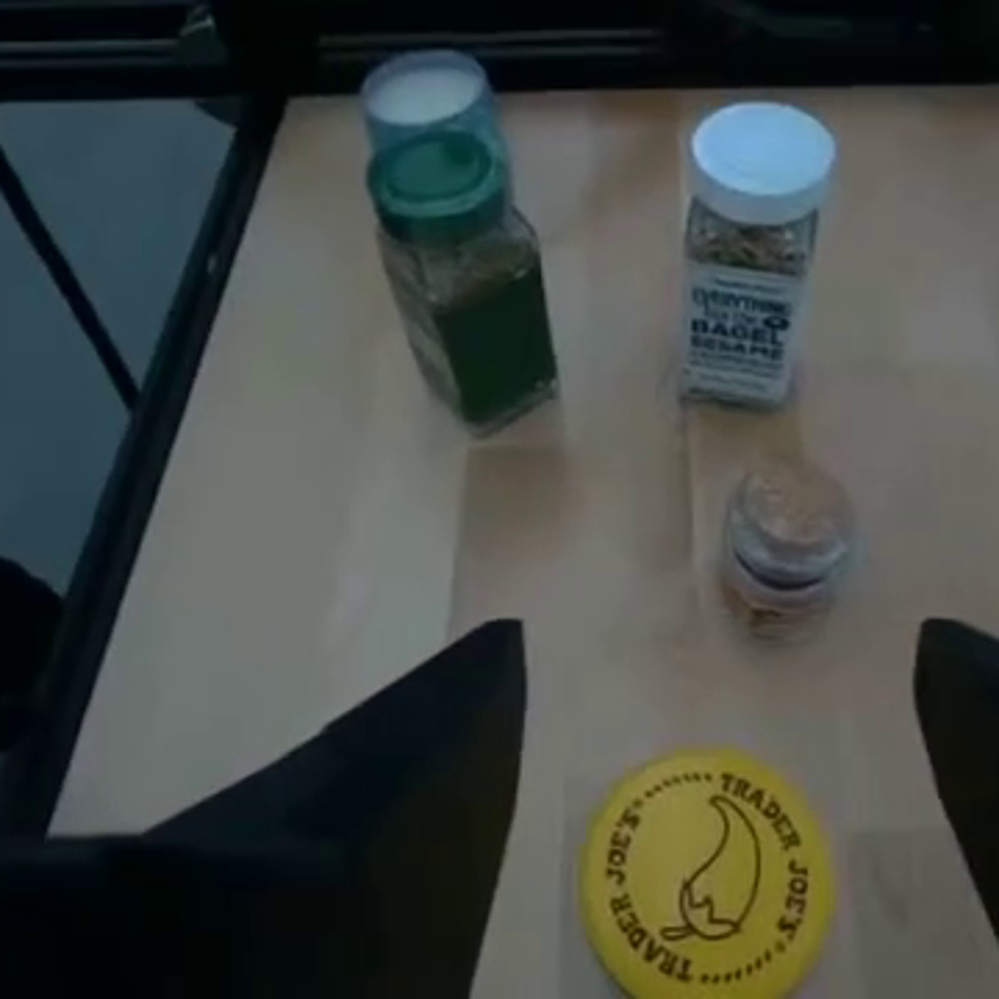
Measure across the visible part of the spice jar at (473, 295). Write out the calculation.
True span ≈ 11.0 cm
Edge pixels: (420, 134), (515, 418)
Span in the image = √((515 − 420)² + (418 − 134)²) = 299 px
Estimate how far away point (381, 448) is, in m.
0.355
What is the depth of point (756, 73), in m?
0.468
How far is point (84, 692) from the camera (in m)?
0.303
